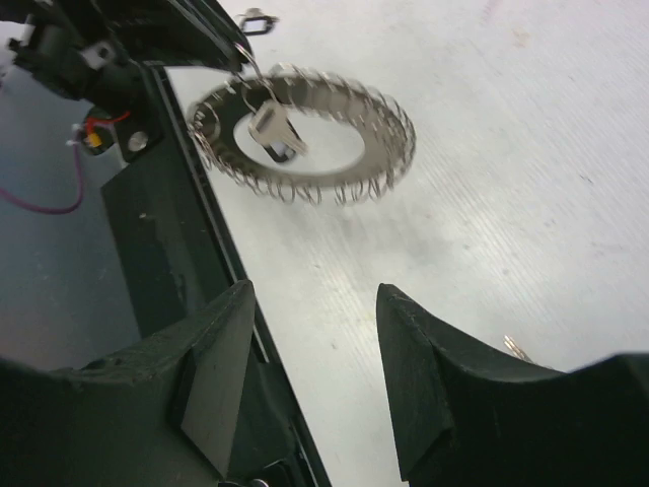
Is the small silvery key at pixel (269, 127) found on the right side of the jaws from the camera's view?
Nope
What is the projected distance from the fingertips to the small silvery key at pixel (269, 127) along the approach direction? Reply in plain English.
Measured along the approach axis, the fingertips are short of the small silvery key at pixel (269, 127) by 10.5 cm.
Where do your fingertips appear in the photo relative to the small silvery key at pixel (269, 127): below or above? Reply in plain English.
The fingertips appear below the small silvery key at pixel (269, 127) in the photo.
